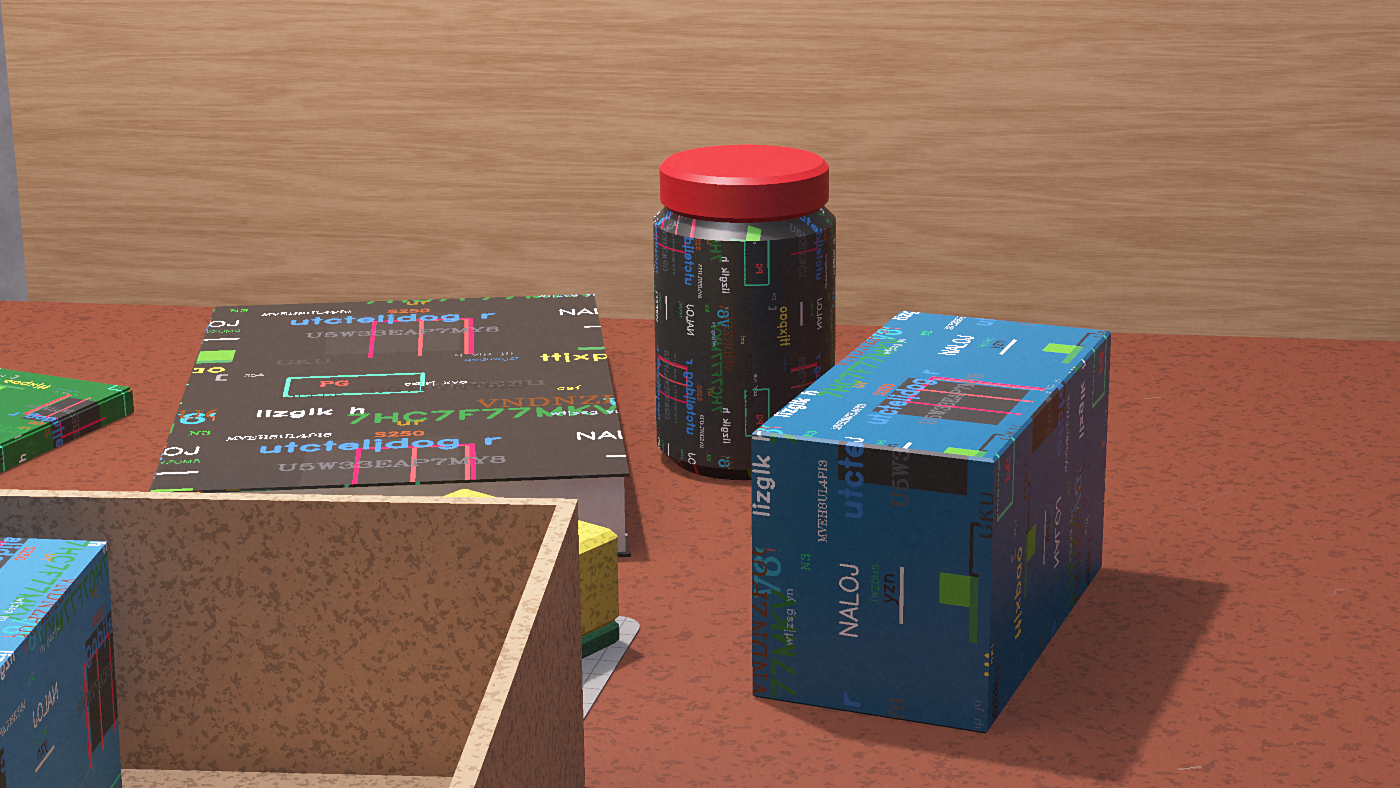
Query: Check whether the distance from the camera to the jar near (739, 297) exceeds 2000 mm. Yes or no?
Result: No.
Query: What's the range from the camera to pixel (369, 348) in millimeters? Digits only.
Result: 897
Query: Depth of the book near (404, 403) from the viewer in millimeters? Digits only.
Result: 834
